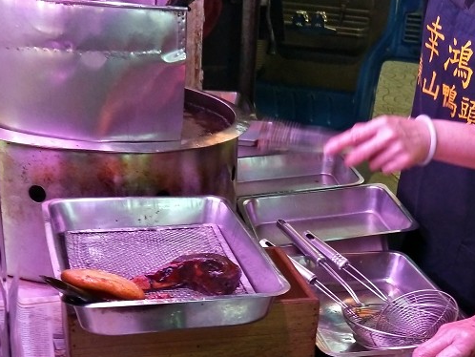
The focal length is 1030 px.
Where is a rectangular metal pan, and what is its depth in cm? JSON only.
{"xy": [149, 251], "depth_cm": 150.3}
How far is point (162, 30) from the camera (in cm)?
152.9
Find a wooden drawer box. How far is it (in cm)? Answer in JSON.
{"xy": [194, 348], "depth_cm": 142.0}
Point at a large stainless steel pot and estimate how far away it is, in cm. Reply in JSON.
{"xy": [104, 172], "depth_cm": 161.3}
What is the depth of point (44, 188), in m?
1.602
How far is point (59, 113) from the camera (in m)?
1.581
